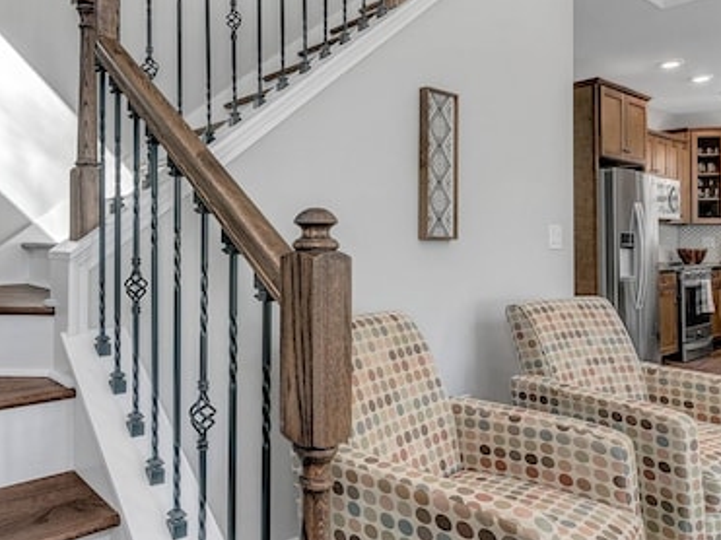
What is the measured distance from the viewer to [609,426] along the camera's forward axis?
2.33 m

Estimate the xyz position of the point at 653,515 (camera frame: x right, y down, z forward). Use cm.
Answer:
(91, 78, 225)

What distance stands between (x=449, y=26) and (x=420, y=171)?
680mm

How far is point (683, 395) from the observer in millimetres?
2832

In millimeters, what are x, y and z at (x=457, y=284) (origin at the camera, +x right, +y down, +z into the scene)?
(397, 57, 2824)

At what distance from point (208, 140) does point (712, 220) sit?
282 inches

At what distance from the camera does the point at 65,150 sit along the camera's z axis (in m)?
2.78

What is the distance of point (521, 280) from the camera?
3200mm

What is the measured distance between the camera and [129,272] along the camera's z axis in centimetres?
170

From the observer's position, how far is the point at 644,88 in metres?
6.68

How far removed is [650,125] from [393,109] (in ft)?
20.5

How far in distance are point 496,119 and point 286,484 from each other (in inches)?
73.3

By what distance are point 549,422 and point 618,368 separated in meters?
0.92

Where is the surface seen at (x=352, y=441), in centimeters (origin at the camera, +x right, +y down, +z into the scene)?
(-3, 48, 183)

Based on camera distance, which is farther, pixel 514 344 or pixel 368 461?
pixel 514 344

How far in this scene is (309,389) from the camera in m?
1.02

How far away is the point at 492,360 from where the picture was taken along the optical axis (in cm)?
303

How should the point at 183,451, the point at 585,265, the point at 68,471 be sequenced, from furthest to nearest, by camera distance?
1. the point at 585,265
2. the point at 183,451
3. the point at 68,471

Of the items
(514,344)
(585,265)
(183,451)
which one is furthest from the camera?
(585,265)

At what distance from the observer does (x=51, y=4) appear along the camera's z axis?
2735mm

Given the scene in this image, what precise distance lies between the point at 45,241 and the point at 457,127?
74.1 inches

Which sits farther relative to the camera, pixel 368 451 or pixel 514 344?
pixel 514 344

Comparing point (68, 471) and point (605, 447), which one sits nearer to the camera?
point (68, 471)
